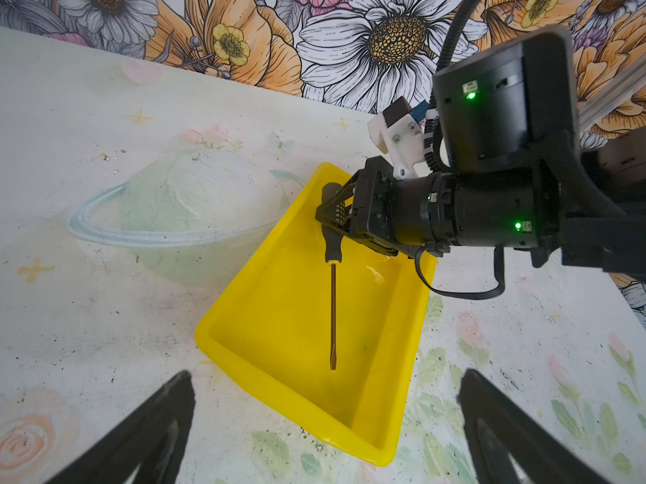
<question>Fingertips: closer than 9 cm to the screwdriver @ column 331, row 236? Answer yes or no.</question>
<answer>no</answer>
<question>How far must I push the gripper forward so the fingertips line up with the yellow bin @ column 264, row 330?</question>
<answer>14.8 cm</answer>
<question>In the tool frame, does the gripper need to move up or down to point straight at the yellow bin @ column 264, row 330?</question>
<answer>down</answer>
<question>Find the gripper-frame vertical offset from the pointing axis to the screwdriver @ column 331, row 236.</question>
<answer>down by 3.0 cm</answer>
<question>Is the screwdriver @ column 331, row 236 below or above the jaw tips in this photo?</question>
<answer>above</answer>
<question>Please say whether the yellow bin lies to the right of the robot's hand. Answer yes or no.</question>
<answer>no</answer>
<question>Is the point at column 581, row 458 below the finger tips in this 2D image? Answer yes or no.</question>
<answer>yes</answer>
